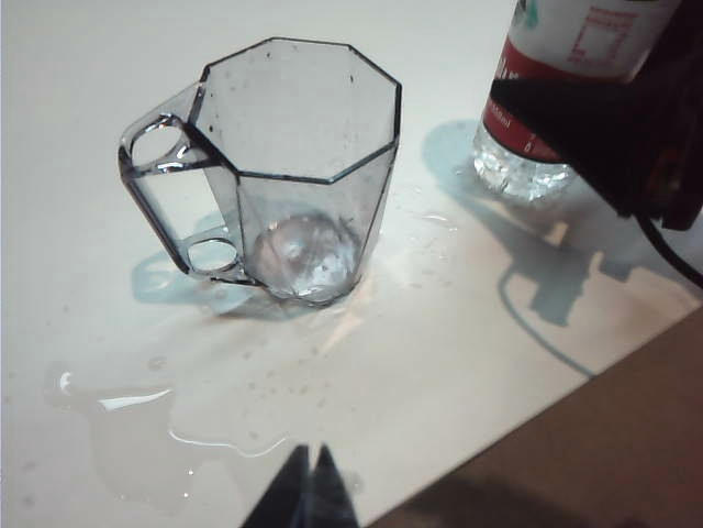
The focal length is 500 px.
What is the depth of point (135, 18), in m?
0.380
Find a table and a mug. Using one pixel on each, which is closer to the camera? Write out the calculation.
Table: pixel (461, 330), depth ≈ 25.2 cm
Mug: pixel (288, 177), depth ≈ 16.7 cm
Compare the depths: 16.7 < 25.2
Closer to the camera: mug
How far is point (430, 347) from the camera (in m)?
0.246
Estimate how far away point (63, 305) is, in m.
0.248
